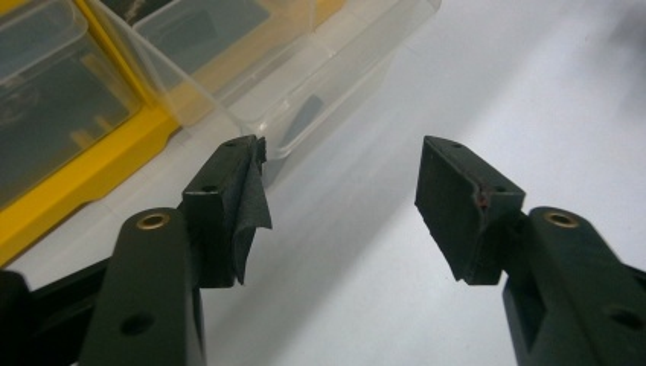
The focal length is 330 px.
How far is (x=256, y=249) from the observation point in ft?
0.66

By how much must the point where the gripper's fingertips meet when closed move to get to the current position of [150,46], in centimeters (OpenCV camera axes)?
(-7.2, -4.9, 2.0)

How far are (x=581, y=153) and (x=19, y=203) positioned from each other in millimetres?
361

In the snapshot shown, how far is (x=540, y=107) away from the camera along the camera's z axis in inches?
10.12

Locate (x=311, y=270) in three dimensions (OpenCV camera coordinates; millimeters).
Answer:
(-7, 52, 197)

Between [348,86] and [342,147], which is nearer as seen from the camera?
[348,86]

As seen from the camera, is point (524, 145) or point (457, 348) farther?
point (524, 145)

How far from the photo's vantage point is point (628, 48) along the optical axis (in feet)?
0.95

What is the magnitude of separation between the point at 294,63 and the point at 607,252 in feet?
0.77

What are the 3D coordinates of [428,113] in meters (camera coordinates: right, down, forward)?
(0.079, -0.052, 0.248)

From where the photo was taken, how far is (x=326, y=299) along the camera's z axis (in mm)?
191

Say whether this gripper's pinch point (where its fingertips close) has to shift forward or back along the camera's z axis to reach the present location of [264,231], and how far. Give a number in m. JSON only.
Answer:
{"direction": "forward", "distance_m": 0.096}

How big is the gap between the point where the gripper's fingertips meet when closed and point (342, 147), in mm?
126

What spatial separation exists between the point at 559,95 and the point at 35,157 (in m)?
0.36

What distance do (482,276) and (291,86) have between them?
200mm

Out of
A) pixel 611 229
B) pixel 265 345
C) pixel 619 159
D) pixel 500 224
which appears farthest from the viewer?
pixel 619 159

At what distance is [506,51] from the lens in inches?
10.95

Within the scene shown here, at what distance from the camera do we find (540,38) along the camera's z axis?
0.29 m

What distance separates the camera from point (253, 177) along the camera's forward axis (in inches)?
3.98

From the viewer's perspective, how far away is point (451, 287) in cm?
19.9

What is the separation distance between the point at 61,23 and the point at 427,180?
0.15 meters

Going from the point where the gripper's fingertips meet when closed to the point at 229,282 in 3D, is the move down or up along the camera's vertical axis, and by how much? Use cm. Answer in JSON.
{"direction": "down", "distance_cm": 3.0}

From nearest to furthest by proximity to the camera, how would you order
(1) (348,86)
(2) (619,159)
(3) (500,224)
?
1. (3) (500,224)
2. (1) (348,86)
3. (2) (619,159)

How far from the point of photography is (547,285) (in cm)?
6.2

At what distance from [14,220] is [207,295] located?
10.6 centimetres

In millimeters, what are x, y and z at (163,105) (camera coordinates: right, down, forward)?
(-92, -44, 189)
